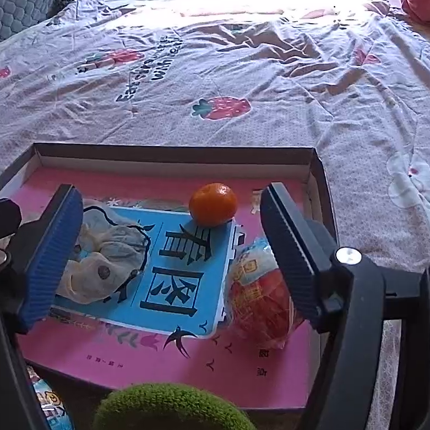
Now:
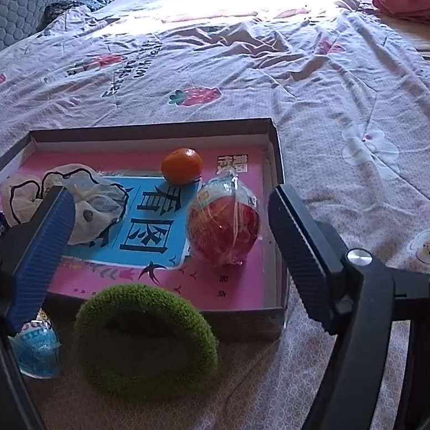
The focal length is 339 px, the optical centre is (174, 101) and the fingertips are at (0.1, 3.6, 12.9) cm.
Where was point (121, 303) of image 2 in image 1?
[155, 411]
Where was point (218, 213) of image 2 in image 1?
[270, 293]
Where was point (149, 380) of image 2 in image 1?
out of view
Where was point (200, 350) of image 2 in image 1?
out of view
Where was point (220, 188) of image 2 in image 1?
[269, 256]
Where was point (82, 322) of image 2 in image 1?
[104, 421]
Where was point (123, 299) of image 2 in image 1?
[157, 408]
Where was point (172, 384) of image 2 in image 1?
out of view
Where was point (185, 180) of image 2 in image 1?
[216, 222]
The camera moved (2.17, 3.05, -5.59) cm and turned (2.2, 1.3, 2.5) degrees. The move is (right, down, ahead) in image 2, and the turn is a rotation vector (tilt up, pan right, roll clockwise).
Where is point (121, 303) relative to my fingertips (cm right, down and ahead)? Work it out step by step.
Same point in image 1: (155, 411)
Lens distortion: too large to triangulate
Depth ~ 14.8 cm
Right of the camera ~ -2.6 cm
Down from the camera ~ 10.1 cm
From the fingertips = (right, down, depth) - fingertips = (-2.6, 10.1, 14.8) - (0.1, 3.6, 12.9) = (-2.7, 6.5, 1.9) cm
If I closed now, would that point be between the fingertips? no
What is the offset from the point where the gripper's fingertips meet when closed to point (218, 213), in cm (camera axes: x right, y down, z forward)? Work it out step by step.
Same point in image 1: (270, 293)
Lens distortion: too large to triangulate
Depth ~ 19.8 cm
Right of the camera ~ 2.7 cm
Down from the camera ~ 6.8 cm
From the fingertips = (right, down, depth) - fingertips = (2.7, 6.8, 19.8) - (0.1, 3.6, 12.9) = (2.6, 3.2, 6.9) cm
If I closed now, would that point be between the fingertips? no
